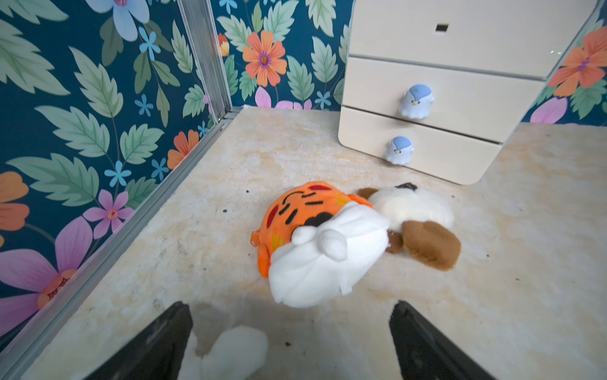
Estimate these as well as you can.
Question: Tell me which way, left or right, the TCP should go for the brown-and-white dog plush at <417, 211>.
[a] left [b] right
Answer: [b] right

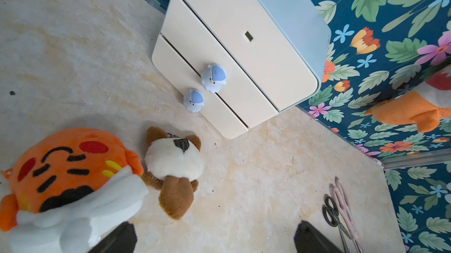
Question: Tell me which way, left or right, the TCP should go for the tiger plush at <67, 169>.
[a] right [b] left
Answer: [b] left

